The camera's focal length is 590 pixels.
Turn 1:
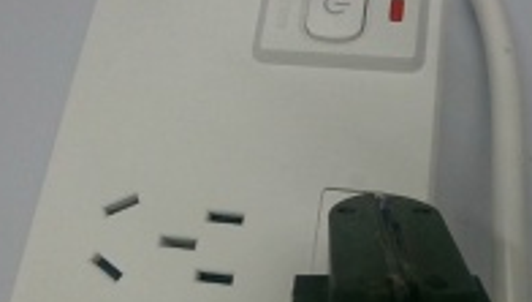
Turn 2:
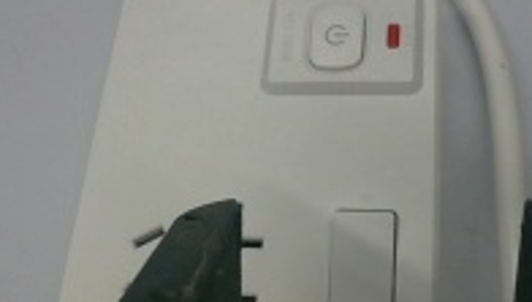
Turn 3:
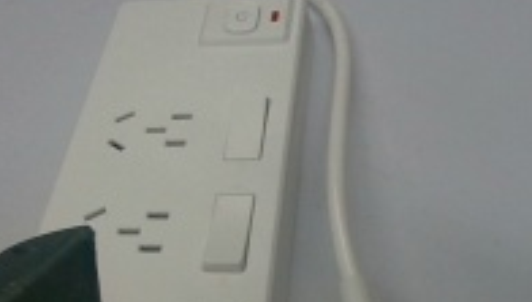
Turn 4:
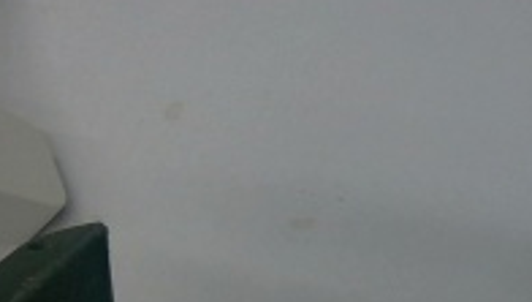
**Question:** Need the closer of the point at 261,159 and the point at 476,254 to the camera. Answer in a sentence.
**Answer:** The point at 476,254 is in front.

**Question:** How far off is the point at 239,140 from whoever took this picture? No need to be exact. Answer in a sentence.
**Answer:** The camera is 17 cm from the point at 239,140.

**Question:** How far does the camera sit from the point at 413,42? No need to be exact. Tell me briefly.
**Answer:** 18 cm.

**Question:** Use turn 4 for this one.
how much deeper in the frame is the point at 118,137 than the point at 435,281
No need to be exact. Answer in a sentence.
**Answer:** It's 5 cm farther away.

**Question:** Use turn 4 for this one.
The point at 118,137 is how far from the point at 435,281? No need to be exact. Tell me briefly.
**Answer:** Somewhere around 10 cm.

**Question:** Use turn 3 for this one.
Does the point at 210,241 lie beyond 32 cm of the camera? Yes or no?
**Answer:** no

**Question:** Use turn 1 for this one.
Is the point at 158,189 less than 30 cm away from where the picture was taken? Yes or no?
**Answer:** yes

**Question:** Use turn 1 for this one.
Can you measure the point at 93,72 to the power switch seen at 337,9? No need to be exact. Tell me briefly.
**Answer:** Roughly 6 cm in a straight line.

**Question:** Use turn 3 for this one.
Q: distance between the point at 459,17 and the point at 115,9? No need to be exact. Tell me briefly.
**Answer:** roughly 18 cm

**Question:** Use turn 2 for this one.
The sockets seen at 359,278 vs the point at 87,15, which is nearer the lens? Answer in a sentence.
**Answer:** That's the sockets seen at 359,278.

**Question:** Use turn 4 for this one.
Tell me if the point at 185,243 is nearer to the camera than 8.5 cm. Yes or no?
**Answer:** no

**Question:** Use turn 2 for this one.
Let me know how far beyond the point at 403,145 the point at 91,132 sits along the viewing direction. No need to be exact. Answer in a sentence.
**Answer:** The gap is 5 cm.

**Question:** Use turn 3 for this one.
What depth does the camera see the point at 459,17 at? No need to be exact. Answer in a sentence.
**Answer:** It's roughly 27 cm from the lens.

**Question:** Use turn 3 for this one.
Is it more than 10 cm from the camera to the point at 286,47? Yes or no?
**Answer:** yes

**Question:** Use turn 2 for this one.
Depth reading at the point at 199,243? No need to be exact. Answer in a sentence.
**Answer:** It's roughly 9 cm from the lens.

